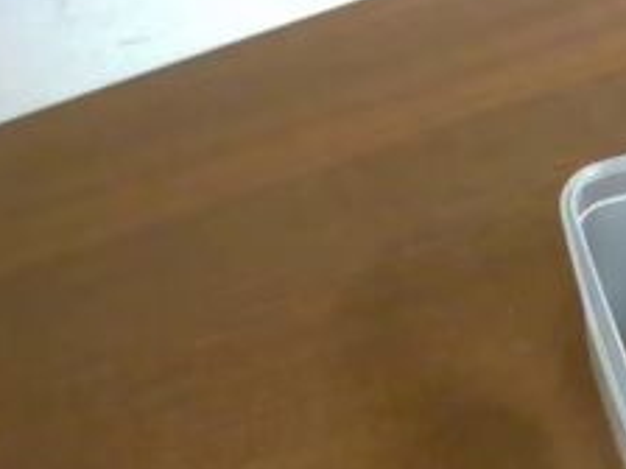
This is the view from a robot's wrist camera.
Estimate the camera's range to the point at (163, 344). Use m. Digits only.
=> 0.452
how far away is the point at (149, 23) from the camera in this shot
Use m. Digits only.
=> 0.598
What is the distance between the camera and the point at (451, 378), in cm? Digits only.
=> 40.0
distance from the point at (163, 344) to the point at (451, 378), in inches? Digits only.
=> 5.7
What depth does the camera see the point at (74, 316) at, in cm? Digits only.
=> 47.8
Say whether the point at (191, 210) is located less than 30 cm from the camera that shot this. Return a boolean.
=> false
